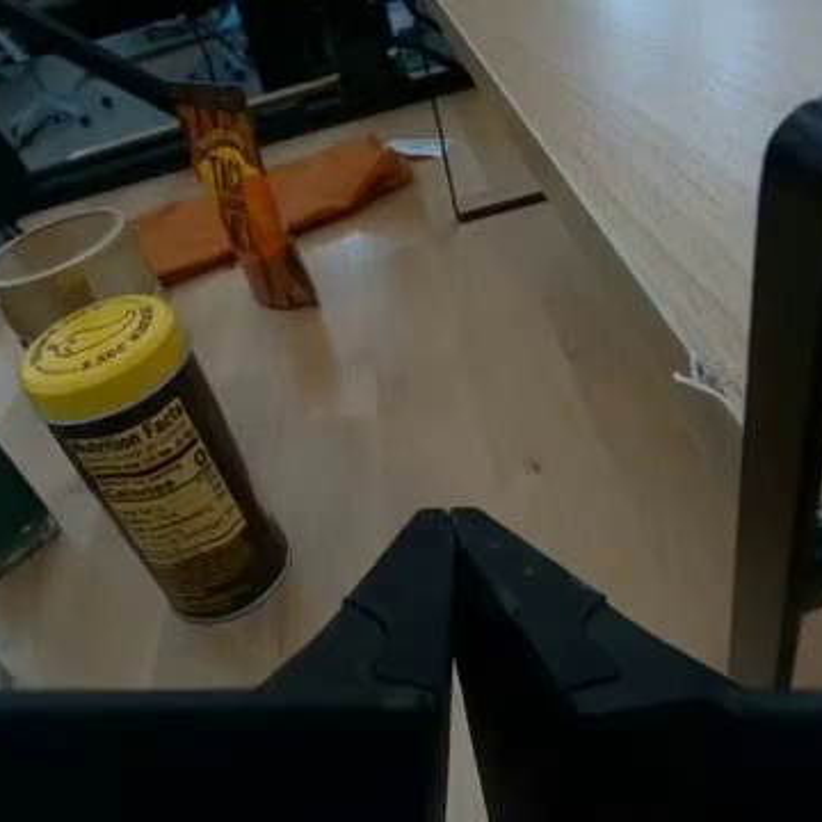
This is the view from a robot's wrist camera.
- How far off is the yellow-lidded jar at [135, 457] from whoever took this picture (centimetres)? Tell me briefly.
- The distance from the camera to the yellow-lidded jar at [135, 457] is 21.9 centimetres.
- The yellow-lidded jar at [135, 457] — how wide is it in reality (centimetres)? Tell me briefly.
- From the image, the width of the yellow-lidded jar at [135, 457] is estimated at 4.6 centimetres.
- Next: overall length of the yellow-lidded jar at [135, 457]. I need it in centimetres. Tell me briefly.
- Along its longest axis, the yellow-lidded jar at [135, 457] measures 11.7 centimetres.
